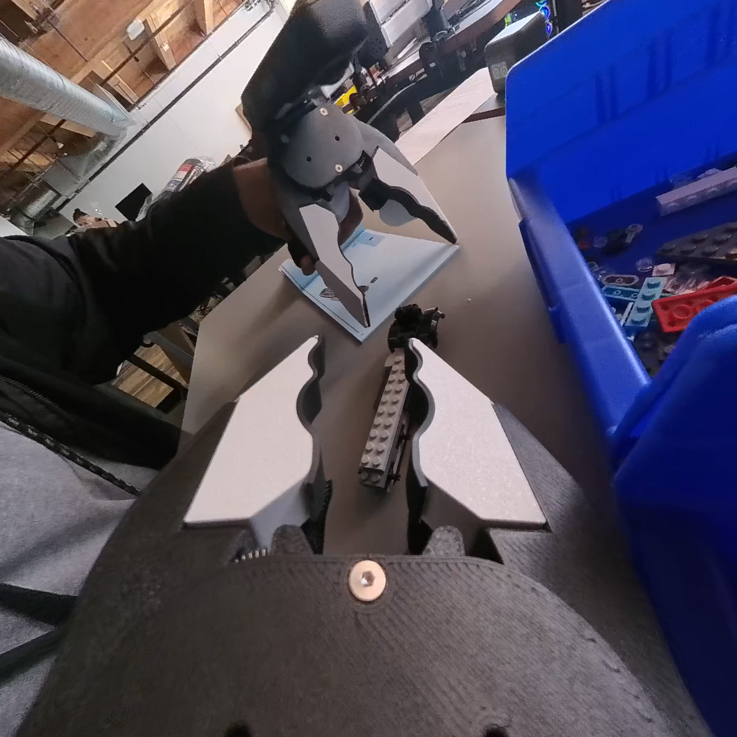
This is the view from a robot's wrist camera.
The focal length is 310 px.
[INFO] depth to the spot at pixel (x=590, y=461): 13 cm.
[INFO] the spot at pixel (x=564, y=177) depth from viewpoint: 20 cm.
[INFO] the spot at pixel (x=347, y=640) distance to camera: 4 cm.
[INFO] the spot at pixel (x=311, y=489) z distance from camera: 7 cm.
